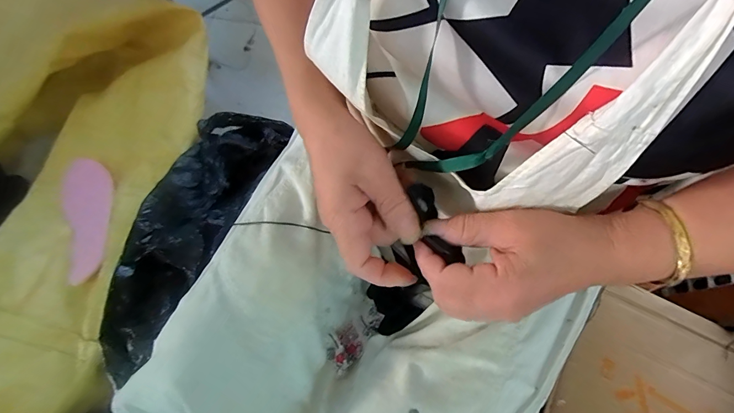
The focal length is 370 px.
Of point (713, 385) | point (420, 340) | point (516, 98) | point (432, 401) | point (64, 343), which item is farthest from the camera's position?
point (64, 343)

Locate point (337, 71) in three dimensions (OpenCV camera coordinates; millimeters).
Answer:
(-19, -85, 233)

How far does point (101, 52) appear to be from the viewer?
30.02 inches

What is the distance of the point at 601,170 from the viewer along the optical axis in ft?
0.635

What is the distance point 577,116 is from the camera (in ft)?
0.610

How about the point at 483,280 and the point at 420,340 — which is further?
the point at 420,340

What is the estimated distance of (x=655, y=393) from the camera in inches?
16.92

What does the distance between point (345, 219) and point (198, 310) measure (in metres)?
0.175

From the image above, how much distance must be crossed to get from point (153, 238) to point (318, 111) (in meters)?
0.442

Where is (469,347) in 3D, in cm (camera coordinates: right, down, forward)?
(8.6, 11.8, 31.0)

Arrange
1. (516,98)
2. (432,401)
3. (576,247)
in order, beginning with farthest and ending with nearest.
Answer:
1. (432,401)
2. (576,247)
3. (516,98)

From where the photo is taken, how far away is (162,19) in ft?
2.669

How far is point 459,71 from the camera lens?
21.8 cm

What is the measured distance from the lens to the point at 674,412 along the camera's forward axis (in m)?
0.421

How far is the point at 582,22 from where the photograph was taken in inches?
6.62

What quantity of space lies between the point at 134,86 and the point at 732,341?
1.044 meters

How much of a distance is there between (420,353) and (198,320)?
19.4 centimetres

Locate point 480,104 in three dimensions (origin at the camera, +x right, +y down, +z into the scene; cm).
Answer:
(7.1, -6.4, 23.0)

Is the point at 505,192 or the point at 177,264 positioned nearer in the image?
the point at 505,192

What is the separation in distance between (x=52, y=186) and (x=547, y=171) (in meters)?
0.873

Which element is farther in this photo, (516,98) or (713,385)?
(713,385)

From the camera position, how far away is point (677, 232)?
0.231 metres
